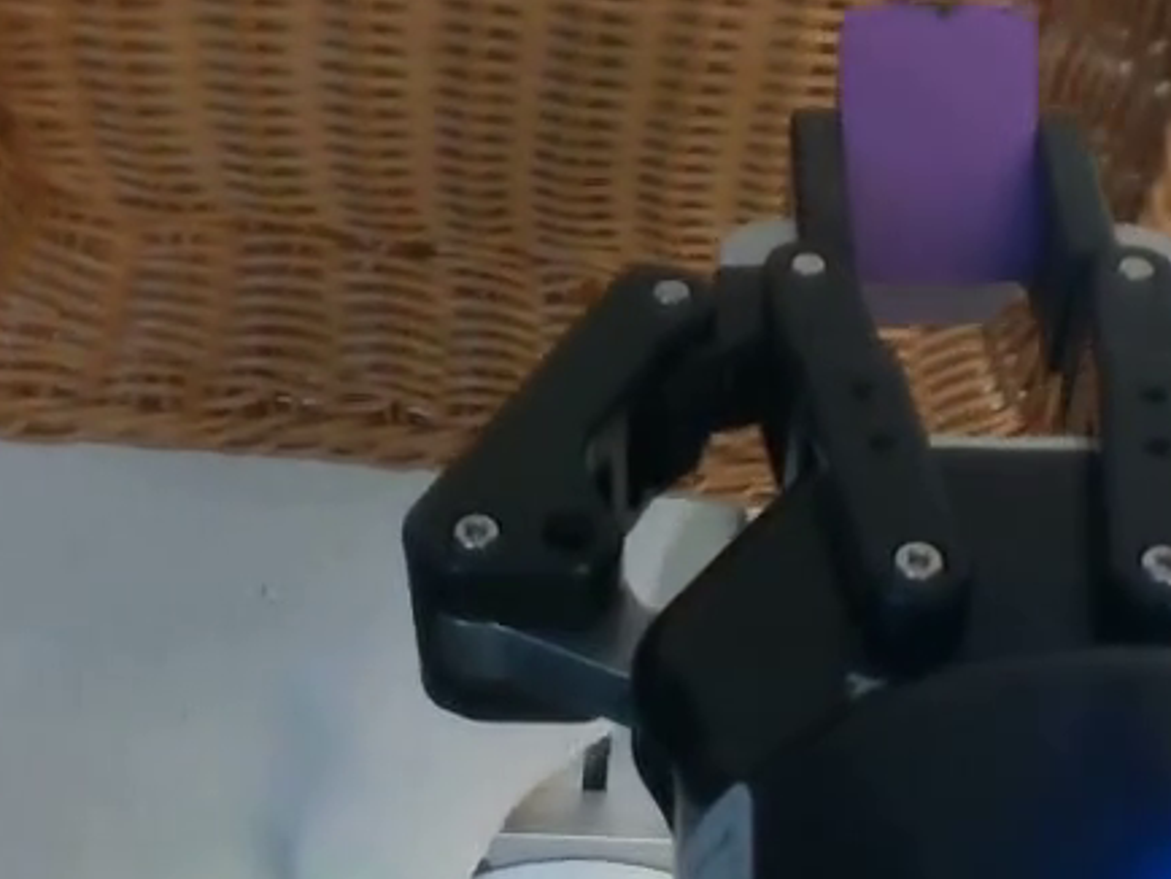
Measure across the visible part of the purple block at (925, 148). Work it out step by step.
Physical size ≈ 2.5 cm
Edge pixels: (845, 148), (1034, 148)
Apparent size = 1034 - 845 = 189 px
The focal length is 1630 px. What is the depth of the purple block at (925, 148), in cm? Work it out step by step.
Distance = focal length * physical size / apparent size = 1630 * 2.5 / 189 = 21.6 cm
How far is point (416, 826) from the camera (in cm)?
54.8
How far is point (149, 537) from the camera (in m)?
0.481
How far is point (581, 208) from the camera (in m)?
0.398
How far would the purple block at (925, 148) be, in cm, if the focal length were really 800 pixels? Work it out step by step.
Distance = focal length * physical size / apparent size = 800 * 2.5 / 189 = 10.6 cm
